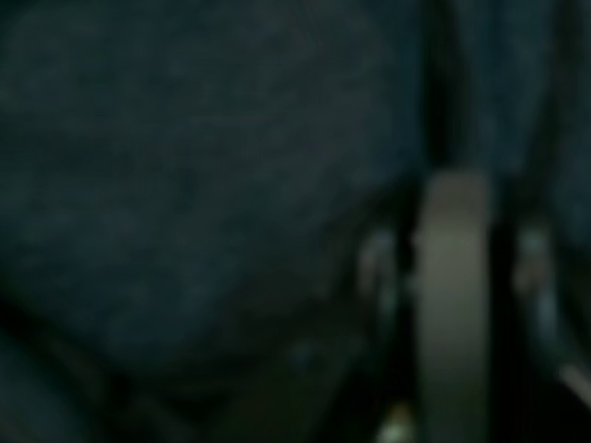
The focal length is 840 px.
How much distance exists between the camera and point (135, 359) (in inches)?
4.99

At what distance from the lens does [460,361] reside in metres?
0.096

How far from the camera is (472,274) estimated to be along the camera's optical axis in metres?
0.097

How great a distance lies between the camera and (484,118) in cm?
12.6

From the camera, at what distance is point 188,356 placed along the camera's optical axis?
125mm

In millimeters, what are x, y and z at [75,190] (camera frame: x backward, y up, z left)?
(-135, 4, 31)

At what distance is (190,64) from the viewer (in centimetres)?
14.0

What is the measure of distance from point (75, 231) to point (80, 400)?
24 millimetres

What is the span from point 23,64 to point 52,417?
0.183ft

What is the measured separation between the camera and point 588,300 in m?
0.089

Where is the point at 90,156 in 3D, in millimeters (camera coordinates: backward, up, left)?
(-137, 9, 29)

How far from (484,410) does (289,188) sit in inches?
1.90

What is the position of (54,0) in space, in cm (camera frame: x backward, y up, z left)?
(-14.9, 3.4, 3.6)

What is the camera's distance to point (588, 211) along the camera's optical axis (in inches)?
4.67

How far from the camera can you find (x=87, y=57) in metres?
0.144
